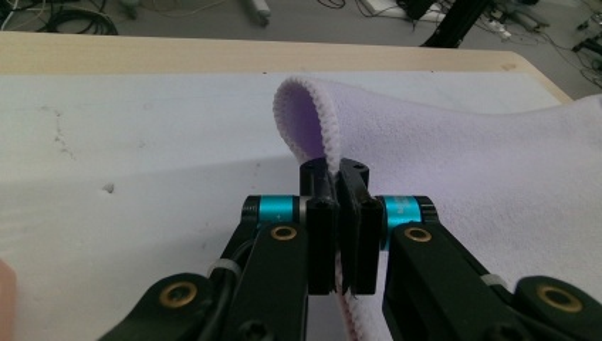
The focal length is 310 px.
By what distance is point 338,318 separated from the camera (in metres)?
0.16

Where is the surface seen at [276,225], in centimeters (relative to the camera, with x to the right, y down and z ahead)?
(-0.6, 1.3, 7.4)

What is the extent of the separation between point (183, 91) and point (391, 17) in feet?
7.05

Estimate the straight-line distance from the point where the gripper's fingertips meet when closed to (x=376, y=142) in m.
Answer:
0.09

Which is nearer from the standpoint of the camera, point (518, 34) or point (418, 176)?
point (418, 176)

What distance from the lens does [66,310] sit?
0.13m

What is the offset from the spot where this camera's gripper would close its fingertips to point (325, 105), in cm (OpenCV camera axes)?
(0.0, -3.1, 0.1)

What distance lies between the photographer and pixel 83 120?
18.3 cm

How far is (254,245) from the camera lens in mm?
68

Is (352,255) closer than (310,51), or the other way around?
(352,255)

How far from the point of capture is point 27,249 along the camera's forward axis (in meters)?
0.14

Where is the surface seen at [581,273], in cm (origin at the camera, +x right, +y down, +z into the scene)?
(20.0, 7.4, 21.9)

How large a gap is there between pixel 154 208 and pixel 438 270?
14.8 centimetres

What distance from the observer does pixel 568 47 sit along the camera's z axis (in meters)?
2.73

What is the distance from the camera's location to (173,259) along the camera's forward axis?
5.99 inches

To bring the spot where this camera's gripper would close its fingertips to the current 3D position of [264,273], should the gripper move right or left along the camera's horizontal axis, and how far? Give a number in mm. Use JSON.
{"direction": "left", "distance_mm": 17}

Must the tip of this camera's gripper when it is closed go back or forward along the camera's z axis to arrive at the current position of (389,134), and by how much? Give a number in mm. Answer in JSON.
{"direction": "forward", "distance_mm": 81}

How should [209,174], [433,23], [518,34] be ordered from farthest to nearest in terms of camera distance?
[518,34] > [433,23] > [209,174]

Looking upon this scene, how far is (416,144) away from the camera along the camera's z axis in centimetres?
20.9

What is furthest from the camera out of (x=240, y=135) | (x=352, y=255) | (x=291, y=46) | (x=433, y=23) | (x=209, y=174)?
(x=433, y=23)

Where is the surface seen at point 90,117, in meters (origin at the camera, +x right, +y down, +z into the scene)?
(-0.128, -0.032, 0.185)

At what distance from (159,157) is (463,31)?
4.209ft

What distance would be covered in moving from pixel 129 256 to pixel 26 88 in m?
0.13

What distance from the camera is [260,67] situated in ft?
0.92

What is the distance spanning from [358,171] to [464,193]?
0.15 metres

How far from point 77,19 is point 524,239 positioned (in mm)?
1519

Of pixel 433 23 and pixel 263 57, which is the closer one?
pixel 263 57
